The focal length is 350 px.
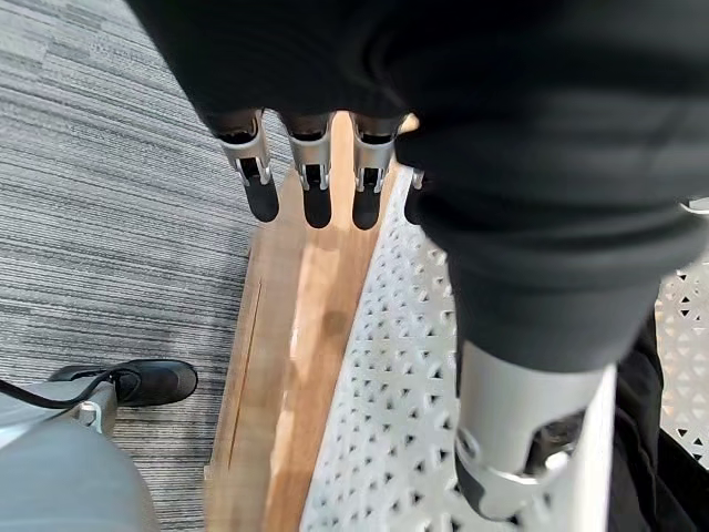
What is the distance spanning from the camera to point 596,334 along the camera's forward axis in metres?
0.066

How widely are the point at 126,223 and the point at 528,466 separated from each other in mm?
640

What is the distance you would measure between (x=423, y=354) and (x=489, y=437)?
7.9cm

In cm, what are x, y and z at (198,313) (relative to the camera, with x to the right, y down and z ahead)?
(-26.7, 4.1, 57.4)

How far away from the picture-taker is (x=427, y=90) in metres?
0.057

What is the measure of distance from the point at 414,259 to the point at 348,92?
0.419 ft

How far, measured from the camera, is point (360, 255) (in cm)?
25.2

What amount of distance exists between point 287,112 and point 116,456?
0.848 ft

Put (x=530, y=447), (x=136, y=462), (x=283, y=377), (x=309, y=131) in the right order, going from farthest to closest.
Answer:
1. (x=136, y=462)
2. (x=283, y=377)
3. (x=309, y=131)
4. (x=530, y=447)

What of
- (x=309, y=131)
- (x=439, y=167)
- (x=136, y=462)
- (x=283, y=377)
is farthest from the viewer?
(x=136, y=462)

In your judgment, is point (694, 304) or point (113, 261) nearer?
point (694, 304)

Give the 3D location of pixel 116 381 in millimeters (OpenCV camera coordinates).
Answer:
(-328, 126, 469)

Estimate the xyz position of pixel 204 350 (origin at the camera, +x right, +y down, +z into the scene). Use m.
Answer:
(-0.256, 0.103, 0.570)

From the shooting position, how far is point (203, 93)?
8.2 centimetres

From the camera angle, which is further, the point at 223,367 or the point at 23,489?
the point at 223,367

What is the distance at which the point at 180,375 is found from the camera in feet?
1.726

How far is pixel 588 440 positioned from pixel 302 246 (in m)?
0.200

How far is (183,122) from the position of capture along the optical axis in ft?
1.971

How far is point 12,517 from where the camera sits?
0.519 feet

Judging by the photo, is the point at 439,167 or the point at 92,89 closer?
the point at 439,167

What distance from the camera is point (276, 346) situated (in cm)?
25.6

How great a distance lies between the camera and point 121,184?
555mm

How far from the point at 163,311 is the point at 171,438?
197 millimetres
